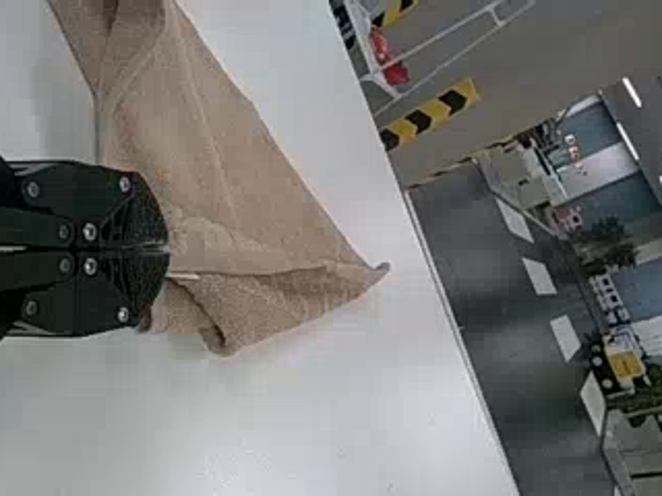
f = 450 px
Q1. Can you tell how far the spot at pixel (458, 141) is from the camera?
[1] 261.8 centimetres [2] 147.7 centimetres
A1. [1]

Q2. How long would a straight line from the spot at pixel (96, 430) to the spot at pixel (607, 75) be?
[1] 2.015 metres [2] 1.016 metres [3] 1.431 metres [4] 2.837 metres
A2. [4]

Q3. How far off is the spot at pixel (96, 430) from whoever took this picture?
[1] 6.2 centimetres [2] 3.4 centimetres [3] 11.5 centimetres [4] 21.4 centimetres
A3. [4]

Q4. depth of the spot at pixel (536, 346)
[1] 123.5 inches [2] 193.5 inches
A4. [2]

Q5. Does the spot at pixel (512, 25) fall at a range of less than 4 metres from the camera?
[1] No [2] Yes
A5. [2]

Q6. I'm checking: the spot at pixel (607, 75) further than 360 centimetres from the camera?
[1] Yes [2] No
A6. [2]

